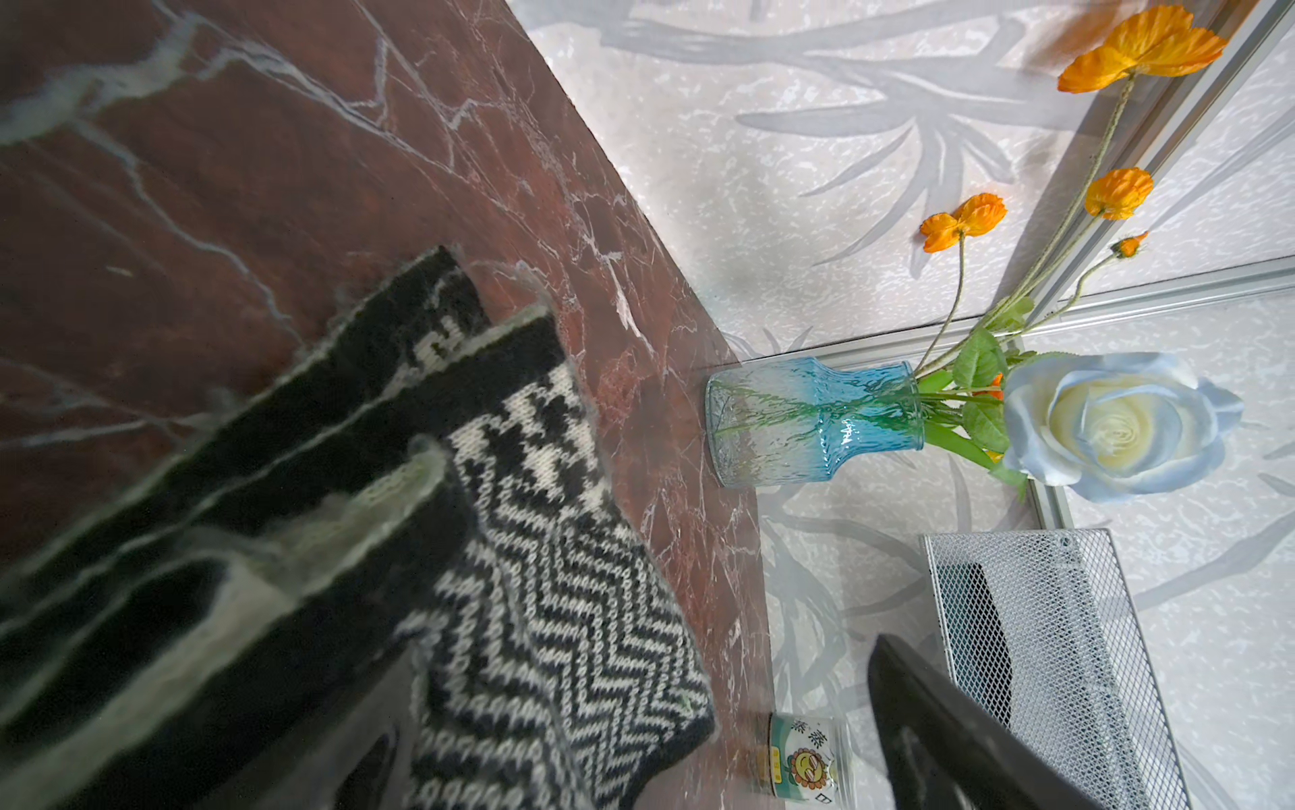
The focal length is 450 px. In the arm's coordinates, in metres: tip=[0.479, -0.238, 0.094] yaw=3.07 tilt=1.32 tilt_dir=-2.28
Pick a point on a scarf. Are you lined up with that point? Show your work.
Scarf: at (546, 630)
Spot straight below the gripper: (468, 654)
Offset right in the picture ≈ 0.048 m
Offset up in the picture ≈ 0.005 m
Picture right, in the arm's axes = (cos(yaw), sin(yaw)) = (cos(3.07), sin(3.07)) = (-0.997, 0.072)
Picture up, in the arm's axes = (-sin(yaw), cos(yaw)) = (-0.072, -0.997)
Move = offset right × picture right + offset up × picture up = 0.048 × (-0.997, 0.072) + 0.005 × (-0.072, -0.997) = (-0.048, -0.002) m
New position = tip + move = (0.479, -0.238) + (-0.048, -0.002) = (0.431, -0.240) m
Distance to move = √((-0.048)² + (-0.002)²) = 0.048 m
Lined up (within 0.02 m)? 0.048 ≥ 0.02, so no
